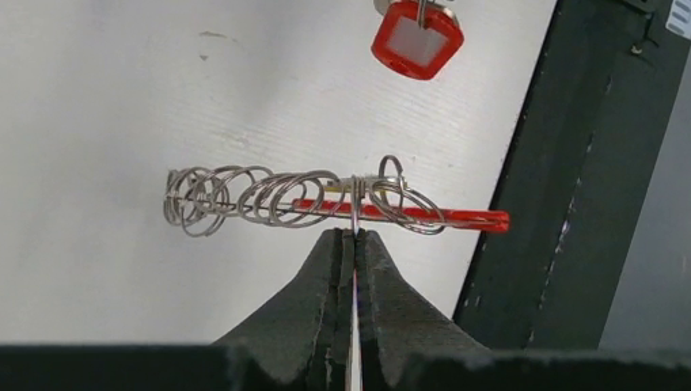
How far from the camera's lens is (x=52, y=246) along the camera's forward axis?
37.6 cm

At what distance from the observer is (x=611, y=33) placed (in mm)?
470

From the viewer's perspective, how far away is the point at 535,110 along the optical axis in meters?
0.46

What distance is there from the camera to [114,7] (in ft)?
1.23

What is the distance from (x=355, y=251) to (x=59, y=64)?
0.32 m

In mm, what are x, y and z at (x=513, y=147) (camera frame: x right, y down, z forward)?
(132, -38, 456)

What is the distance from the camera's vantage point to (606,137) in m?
0.47

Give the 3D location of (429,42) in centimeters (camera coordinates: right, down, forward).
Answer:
(2.1, -3.9, 14.8)

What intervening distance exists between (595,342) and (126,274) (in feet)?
1.20

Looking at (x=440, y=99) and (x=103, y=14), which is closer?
(x=103, y=14)

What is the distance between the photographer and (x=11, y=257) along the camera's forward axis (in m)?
0.37

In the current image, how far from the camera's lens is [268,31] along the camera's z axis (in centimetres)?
40.1

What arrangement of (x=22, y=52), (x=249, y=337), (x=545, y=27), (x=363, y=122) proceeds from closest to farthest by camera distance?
1. (x=249, y=337)
2. (x=22, y=52)
3. (x=363, y=122)
4. (x=545, y=27)

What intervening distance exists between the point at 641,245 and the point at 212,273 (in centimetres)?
35.1

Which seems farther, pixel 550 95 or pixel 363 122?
pixel 550 95

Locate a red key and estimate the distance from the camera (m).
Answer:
(417, 44), 0.149 m

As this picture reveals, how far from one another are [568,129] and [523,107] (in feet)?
0.14

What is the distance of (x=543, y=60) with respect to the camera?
0.46 m

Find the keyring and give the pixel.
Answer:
[322,200]
